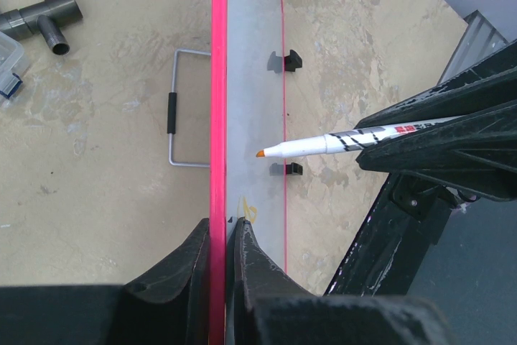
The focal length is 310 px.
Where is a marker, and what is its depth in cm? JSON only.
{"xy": [352, 140], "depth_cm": 14.2}
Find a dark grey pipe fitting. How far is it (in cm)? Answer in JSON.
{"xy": [47, 26], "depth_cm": 33.7}
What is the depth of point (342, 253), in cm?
44.3
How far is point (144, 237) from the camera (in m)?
0.369
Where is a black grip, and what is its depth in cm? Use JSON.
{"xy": [172, 103], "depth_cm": 38.8}
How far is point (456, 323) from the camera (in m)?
0.479
